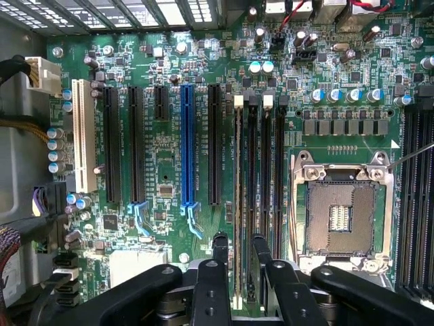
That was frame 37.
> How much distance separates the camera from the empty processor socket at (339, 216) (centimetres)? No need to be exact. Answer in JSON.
{"value_cm": 20}
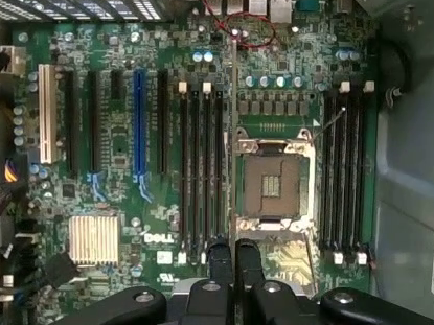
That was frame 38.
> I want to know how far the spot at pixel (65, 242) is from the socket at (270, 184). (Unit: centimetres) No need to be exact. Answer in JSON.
{"value_cm": 19}
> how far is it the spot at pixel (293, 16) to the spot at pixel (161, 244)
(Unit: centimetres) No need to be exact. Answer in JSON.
{"value_cm": 23}
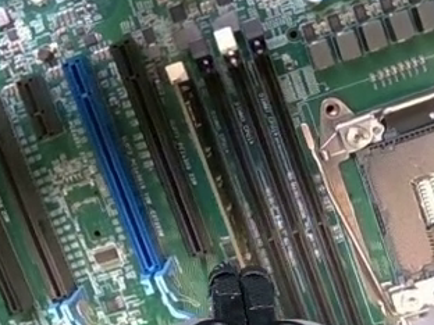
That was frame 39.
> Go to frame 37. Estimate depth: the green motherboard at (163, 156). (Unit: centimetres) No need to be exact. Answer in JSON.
{"value_cm": 21}
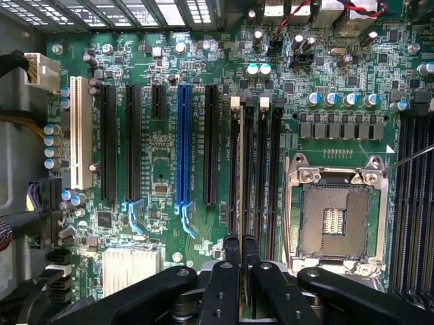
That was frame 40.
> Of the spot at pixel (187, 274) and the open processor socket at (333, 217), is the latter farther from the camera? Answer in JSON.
{"value": true}
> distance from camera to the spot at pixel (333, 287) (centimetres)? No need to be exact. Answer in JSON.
{"value_cm": 9}
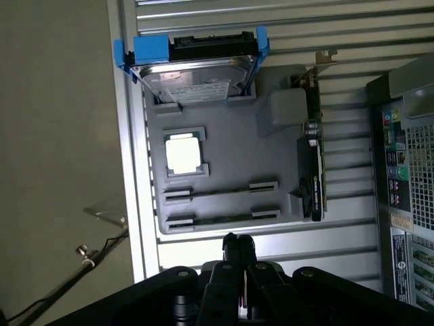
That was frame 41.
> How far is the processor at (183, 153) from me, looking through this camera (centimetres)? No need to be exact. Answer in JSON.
{"value_cm": 34}
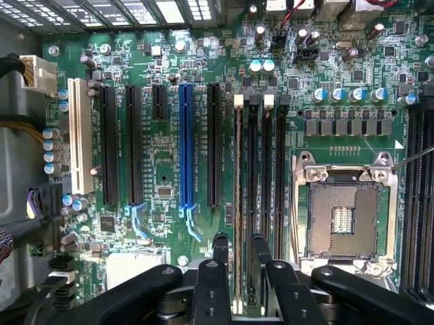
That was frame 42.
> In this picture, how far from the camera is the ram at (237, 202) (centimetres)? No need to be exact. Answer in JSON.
{"value_cm": 20}
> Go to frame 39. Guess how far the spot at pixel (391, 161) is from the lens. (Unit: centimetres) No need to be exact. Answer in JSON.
{"value_cm": 22}
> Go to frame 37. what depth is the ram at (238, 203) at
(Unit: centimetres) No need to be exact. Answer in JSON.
{"value_cm": 21}
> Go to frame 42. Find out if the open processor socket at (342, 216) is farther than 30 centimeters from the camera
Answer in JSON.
{"value": false}
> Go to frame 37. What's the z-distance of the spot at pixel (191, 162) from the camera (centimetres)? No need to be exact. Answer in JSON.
{"value_cm": 20}
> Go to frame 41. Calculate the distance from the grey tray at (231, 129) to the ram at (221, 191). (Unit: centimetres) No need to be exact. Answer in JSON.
{"value_cm": 8}
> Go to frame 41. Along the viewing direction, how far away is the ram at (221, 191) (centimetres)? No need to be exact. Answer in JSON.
{"value_cm": 35}
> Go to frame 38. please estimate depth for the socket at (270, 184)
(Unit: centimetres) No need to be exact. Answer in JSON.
{"value_cm": 37}
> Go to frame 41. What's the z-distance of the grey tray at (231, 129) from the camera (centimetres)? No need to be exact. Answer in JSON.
{"value_cm": 35}
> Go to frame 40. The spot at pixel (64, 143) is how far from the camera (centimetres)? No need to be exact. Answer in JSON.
{"value_cm": 22}
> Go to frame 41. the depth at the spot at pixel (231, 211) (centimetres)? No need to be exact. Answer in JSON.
{"value_cm": 35}
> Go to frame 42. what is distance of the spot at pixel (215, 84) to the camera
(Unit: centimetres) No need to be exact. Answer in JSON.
{"value_cm": 19}
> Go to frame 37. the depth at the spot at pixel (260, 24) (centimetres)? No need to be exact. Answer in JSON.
{"value_cm": 20}
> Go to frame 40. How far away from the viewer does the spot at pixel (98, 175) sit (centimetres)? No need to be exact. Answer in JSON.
{"value_cm": 22}
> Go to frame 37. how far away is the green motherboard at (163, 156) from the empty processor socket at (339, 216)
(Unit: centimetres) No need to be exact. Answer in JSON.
{"value_cm": 14}
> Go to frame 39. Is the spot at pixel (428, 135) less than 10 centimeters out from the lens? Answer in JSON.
{"value": false}
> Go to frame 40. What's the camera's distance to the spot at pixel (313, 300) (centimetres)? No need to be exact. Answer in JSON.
{"value_cm": 10}
